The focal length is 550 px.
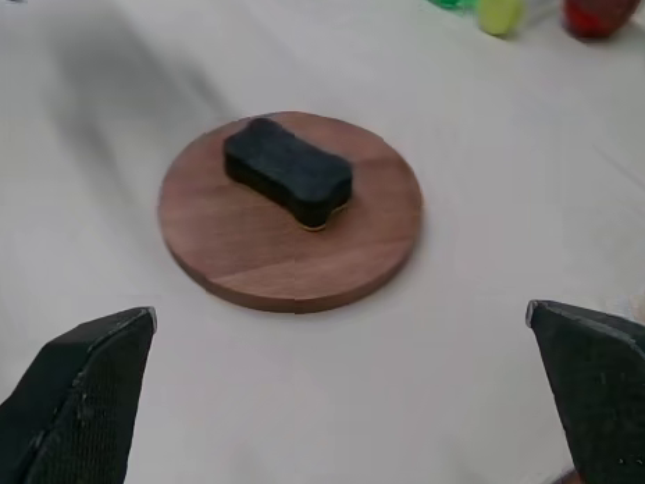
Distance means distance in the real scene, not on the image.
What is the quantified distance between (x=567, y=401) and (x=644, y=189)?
29.3 cm

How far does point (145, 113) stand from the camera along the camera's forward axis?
35.3 cm

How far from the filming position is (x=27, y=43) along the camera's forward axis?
39.9 centimetres

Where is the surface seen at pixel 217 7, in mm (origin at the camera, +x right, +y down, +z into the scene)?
(-86, -190, 451)

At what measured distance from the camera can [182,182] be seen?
29.9 centimetres

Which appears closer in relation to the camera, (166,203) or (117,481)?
(117,481)

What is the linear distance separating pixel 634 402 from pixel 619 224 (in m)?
0.272

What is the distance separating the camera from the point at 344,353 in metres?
0.248

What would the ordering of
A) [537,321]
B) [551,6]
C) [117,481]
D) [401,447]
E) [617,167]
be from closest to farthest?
1. [117,481]
2. [537,321]
3. [401,447]
4. [617,167]
5. [551,6]

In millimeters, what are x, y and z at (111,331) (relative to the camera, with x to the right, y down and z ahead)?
(-32, 14, 81)

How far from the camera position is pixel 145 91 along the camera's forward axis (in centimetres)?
36.9

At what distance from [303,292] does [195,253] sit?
58 millimetres

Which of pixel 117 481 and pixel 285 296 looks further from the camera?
pixel 285 296

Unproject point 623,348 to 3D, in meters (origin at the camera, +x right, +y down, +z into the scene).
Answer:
(0.042, 0.015, 0.079)

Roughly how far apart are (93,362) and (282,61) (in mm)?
361

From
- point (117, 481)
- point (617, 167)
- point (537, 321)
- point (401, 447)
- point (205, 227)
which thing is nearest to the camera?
point (117, 481)

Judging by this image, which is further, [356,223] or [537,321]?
[356,223]

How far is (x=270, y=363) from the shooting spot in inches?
9.53

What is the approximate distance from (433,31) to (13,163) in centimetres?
32.1

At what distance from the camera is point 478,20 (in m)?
0.448

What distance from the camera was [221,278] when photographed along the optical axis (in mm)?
259

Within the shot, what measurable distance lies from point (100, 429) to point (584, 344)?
0.244 feet

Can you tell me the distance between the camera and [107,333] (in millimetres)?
81
